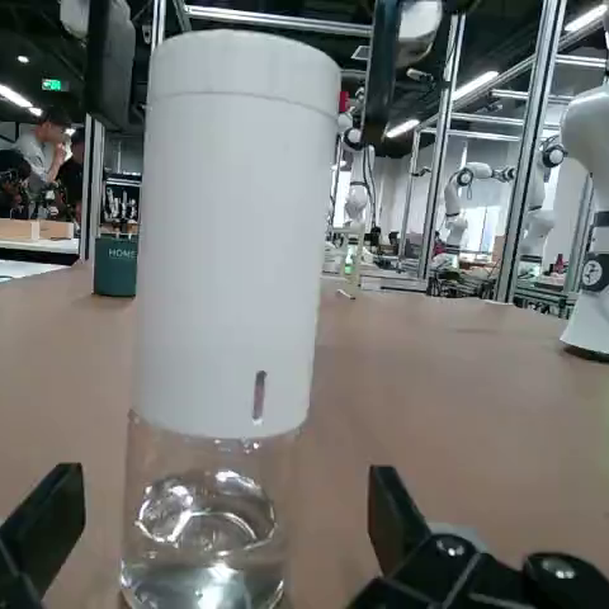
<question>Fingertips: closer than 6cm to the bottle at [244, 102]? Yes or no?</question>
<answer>No</answer>
